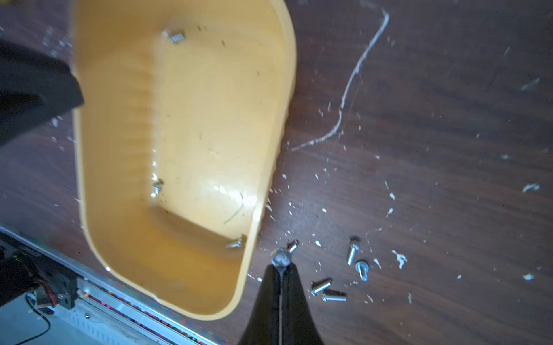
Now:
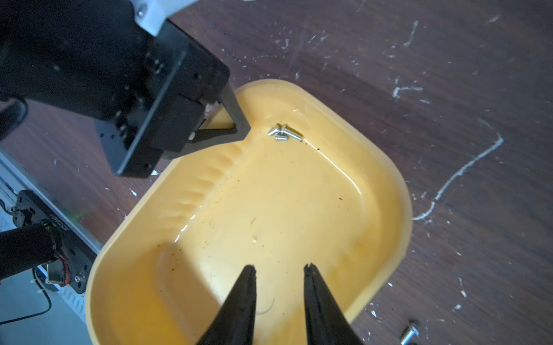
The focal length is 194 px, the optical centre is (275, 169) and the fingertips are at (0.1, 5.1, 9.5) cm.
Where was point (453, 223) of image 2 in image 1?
[364, 126]
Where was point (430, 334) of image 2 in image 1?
[372, 246]
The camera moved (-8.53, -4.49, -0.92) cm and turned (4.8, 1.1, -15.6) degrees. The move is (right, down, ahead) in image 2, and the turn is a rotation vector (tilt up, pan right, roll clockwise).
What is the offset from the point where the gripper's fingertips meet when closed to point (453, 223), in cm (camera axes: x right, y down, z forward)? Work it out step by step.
Match in image 1: (364, 126)
Lens distortion: small
Without the rotation = (364, 126) rotated by (-4.8, -1.1, 15.6) degrees = (365, 167)
Shift in x = 365 - 453 = -88 px
Pixels from centre = 365 - 275 = 90 px
Depth = (focal length * move right - pixels from centre * move ahead) / shift = (194 * (-8.53) - 90 * (-0.92)) / (-88) = (-1654.82 - (-82.8)) / (-88) = -1572.02 / (-88) = 17.9 cm
Right of the camera ~ 16.4 cm
Down from the camera ~ 4.6 cm
Offset = (right, down, depth) - fingertips = (16.4, 4.6, 17.9) - (0.1, 5.1, 9.5) = (16.3, -0.5, 8.4) cm
If I closed now, would that point be between the fingertips? no
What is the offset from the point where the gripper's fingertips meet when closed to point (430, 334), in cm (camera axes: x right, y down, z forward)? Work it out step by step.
Match in image 1: (372, 246)
Lens distortion: small
Without the rotation = (372, 246) rotated by (-4.8, -1.1, 15.6) degrees = (344, 289)
Shift in x = 344 - 430 = -86 px
Pixels from centre = 344 - 275 = 69 px
Depth = (focal length * move right - pixels from centre * move ahead) / shift = (194 * (-8.53) - 69 * (-0.92)) / (-86) = (-1654.82 - (-63.48)) / (-86) = -1591.34 / (-86) = 18.5 cm
Right of the camera ~ 14.7 cm
Down from the camera ~ 14.7 cm
Offset = (right, down, depth) - fingertips = (14.7, 14.7, 18.5) - (0.1, 5.1, 9.5) = (14.6, 9.6, 9.0) cm
If I closed now, would that point be between the fingertips? no
